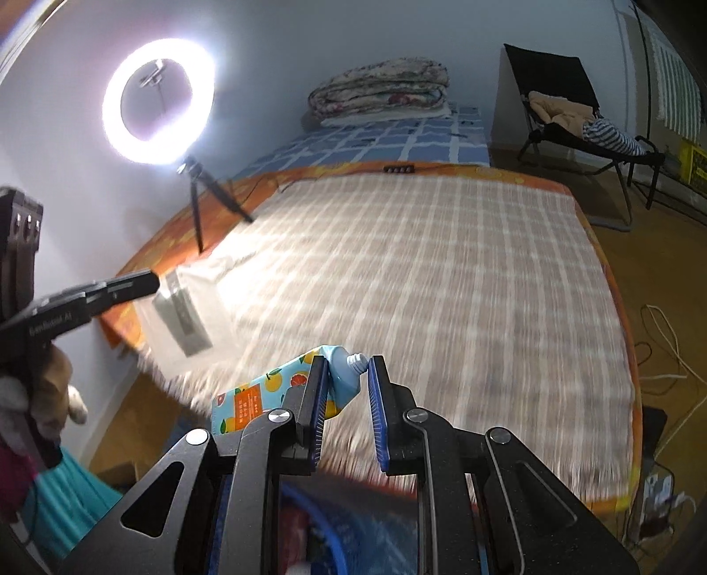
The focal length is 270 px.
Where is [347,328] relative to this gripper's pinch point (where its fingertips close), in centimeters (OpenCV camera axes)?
(-0.1, 0.0, 15.5)

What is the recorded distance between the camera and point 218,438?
0.07m

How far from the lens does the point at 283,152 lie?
1054 mm

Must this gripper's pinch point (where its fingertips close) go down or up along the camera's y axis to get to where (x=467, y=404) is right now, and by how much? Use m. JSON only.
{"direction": "down", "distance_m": 0.058}

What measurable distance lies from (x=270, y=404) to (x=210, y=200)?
0.85 m

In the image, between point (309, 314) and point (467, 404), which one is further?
point (309, 314)

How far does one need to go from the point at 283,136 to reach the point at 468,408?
1.43 meters

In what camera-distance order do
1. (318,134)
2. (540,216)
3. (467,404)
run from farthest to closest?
(318,134) > (540,216) > (467,404)

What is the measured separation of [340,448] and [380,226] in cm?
31.4

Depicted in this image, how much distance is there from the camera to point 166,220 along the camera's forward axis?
78.9 cm

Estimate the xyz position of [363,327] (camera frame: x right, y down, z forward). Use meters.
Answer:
(0.016, 0.034, 0.282)

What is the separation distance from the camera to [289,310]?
1.056ft

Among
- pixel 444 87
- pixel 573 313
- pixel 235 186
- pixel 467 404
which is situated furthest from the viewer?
pixel 444 87

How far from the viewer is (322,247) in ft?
1.30

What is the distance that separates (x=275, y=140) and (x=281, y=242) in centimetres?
104.1

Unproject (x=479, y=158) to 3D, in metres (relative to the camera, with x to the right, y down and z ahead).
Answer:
(0.351, -0.362, 0.601)

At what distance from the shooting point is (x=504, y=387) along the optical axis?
7.94 inches

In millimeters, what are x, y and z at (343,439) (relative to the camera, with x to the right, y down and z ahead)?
(-4, 123, 207)

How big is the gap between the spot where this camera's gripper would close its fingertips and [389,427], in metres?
0.06

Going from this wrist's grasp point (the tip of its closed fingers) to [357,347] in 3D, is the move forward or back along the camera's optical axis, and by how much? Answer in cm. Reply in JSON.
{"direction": "forward", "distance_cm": 13.7}

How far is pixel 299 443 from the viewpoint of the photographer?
0.07 meters

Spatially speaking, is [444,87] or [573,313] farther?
[444,87]

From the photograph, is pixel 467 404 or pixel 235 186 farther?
pixel 235 186

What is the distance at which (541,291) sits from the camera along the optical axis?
260 millimetres

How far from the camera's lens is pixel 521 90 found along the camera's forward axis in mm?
887

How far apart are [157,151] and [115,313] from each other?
377 millimetres

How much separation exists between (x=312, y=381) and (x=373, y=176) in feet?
1.67
